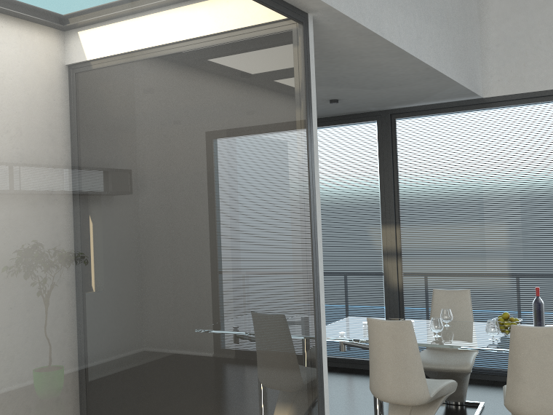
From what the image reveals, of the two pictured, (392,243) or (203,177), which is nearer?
(203,177)

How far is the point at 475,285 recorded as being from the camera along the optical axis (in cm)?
622

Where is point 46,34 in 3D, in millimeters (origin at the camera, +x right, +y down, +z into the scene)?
(-671, -506, 1901)

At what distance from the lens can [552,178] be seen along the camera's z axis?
5.85 meters

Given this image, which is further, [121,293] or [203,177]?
[203,177]

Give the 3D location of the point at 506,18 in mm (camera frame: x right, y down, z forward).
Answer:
(2172, -1781, 6009)

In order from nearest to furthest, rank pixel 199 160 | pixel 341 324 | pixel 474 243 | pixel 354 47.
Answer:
pixel 199 160 < pixel 354 47 < pixel 341 324 < pixel 474 243

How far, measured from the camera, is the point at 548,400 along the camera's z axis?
372cm

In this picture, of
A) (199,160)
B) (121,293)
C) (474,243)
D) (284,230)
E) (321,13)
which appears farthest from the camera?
(474,243)

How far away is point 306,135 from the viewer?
328 centimetres

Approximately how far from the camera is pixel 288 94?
10.3 ft

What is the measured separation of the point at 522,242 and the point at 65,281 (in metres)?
4.98

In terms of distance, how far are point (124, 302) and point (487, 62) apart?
5.00 m

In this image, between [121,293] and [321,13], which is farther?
[321,13]

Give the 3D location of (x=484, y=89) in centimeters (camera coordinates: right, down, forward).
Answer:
(200, -113, 612)

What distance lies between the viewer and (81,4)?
202cm

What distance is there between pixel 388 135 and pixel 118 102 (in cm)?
480

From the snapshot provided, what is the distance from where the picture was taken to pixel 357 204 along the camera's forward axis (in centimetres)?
682

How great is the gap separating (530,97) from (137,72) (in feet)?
15.4

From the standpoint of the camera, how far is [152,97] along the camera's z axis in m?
2.29

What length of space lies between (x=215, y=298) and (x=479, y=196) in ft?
13.9

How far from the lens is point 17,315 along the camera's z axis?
70.0 inches

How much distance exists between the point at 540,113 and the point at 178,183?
14.9ft
